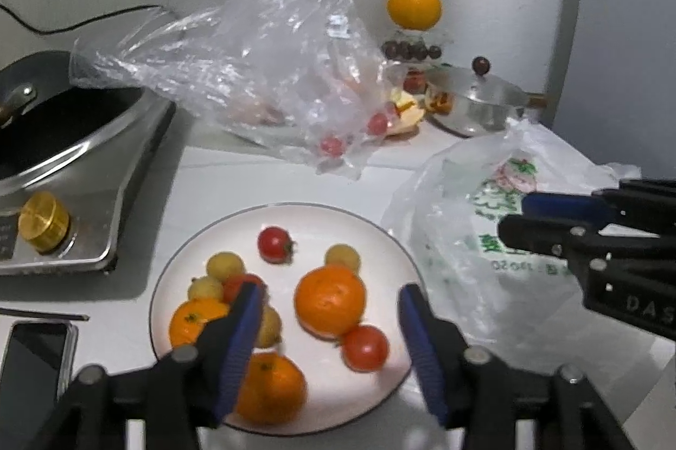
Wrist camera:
Q: How wide is the orange at 331,295, so I know how far to open the claw?
A: Roughly 4.3 cm.
Q: How far is the white plate at 343,395 away from the orange at 331,295?
A: Roughly 6.0 cm in a straight line.
